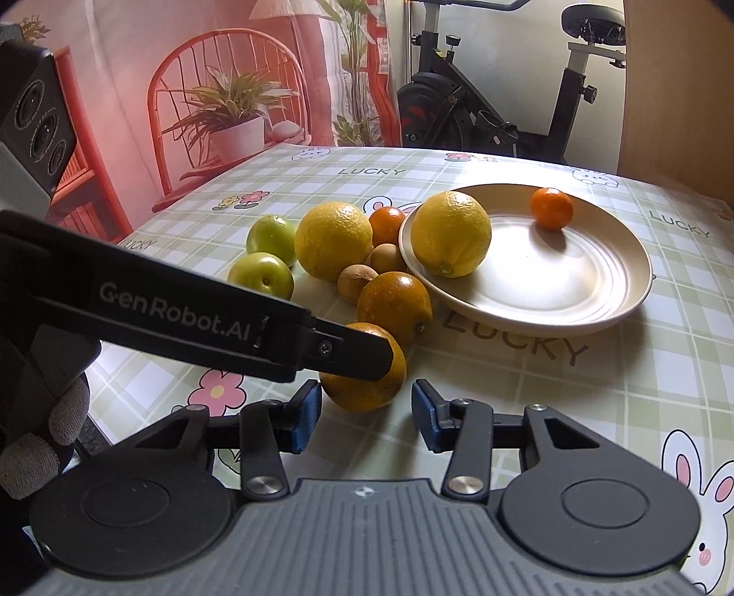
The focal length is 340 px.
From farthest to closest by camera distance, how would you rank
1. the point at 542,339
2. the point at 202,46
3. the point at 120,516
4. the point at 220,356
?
the point at 202,46
the point at 542,339
the point at 220,356
the point at 120,516

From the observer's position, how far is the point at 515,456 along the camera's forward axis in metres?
0.134

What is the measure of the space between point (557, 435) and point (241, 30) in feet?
2.866

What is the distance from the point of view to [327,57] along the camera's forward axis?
0.760m

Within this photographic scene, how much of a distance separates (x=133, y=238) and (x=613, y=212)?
0.606 metres

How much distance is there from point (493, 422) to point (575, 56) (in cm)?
100.2

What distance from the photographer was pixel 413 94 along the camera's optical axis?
1118 millimetres

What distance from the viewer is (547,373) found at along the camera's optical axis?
164 millimetres

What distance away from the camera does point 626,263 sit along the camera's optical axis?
20.0 centimetres

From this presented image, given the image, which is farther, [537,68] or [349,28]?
[537,68]

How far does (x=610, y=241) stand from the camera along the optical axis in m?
0.222

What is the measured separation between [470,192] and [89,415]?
1.202ft

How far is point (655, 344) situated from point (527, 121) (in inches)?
51.04

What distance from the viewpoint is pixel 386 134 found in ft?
3.711

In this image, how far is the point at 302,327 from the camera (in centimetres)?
8.8

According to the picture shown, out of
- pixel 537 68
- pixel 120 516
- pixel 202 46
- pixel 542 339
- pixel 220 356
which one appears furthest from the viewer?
pixel 537 68

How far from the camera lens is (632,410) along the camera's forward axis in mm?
133

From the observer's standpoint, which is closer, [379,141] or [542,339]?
[542,339]

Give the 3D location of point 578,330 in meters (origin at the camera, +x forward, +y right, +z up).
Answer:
(0.152, 0.111, -0.014)

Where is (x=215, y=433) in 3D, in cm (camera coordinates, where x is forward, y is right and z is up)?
(8.2, -4.0, -3.5)

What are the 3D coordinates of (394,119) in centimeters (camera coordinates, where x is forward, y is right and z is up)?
(113.1, 11.4, 67.1)

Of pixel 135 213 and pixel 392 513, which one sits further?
pixel 135 213

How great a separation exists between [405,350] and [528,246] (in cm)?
13.8
